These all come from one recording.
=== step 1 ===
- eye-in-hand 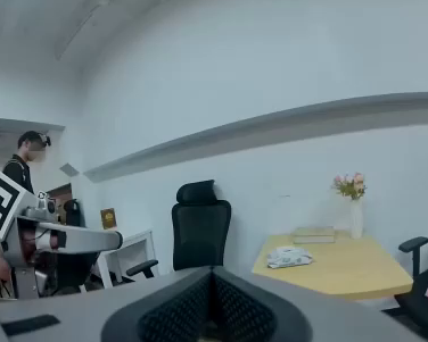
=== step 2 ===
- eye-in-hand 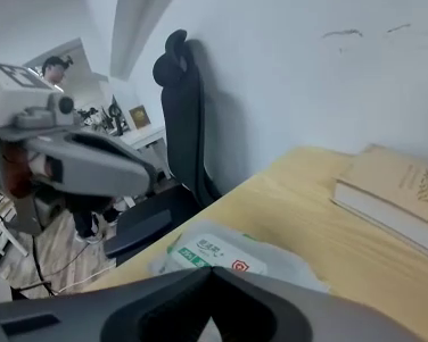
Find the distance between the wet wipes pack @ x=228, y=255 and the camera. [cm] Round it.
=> 18
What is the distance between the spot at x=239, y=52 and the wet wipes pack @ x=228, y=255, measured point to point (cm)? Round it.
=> 53
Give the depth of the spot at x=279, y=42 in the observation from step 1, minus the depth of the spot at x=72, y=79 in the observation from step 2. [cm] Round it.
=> -283
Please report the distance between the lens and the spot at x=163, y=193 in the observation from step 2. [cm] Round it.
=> 98
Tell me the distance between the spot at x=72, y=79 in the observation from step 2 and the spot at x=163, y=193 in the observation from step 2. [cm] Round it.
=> 537
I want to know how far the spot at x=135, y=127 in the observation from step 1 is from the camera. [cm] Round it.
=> 146
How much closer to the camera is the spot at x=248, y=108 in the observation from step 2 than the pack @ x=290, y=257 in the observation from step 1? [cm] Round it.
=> 10
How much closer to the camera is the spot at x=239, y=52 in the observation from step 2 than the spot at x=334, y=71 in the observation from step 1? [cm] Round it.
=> 35
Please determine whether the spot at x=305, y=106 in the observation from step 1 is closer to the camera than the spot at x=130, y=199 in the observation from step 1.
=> Yes
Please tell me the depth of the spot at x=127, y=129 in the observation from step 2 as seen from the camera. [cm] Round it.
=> 215
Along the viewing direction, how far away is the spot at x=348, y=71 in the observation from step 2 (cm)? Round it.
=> 26
